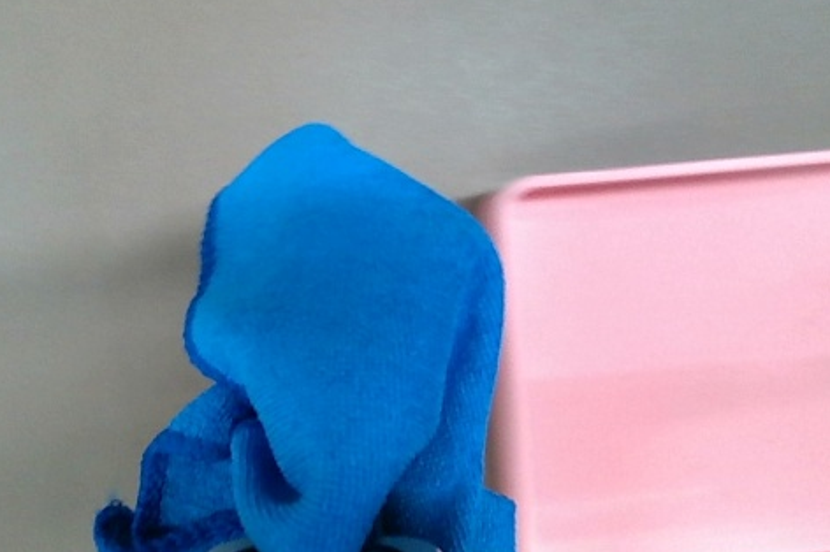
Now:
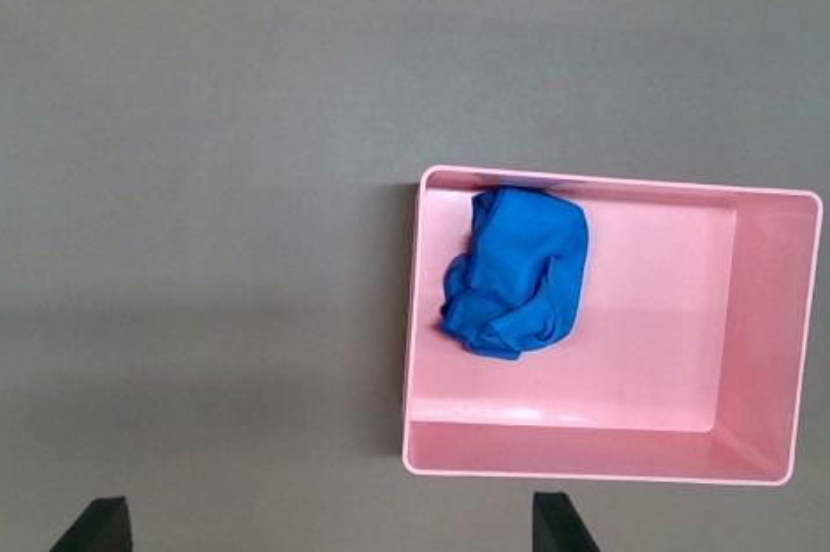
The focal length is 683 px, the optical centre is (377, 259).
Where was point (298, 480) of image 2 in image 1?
out of view
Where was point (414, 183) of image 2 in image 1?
[476, 207]
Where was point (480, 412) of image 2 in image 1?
out of view
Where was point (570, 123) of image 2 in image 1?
[739, 56]
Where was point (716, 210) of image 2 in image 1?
out of view
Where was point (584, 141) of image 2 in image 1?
[767, 83]
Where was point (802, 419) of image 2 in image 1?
out of view
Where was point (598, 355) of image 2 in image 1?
[828, 442]
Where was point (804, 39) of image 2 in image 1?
out of view
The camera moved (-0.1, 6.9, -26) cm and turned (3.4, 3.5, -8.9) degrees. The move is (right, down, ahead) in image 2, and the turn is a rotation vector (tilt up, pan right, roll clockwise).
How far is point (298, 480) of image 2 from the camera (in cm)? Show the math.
In image 1: out of view, so can't triangulate
Depth ≈ 63.6 cm
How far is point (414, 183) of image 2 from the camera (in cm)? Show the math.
In image 1: (476, 207)
Lens distortion: small
Without the rotation = (476, 207) rotated by (-3.4, -3.5, 8.9) degrees = (437, 260)
Parallax in y = 260 − 183 = 77 px
Pixels from centre = 260 − 259 = 1 px
Depth = (focal length × move down − pixels from centre × move ahead) / parallax = (683 × 6.9 − 1 × (-26)) / 77 = (4712.7 − (-26)) / 77 = 4738.7 / 77 = 61.5 cm
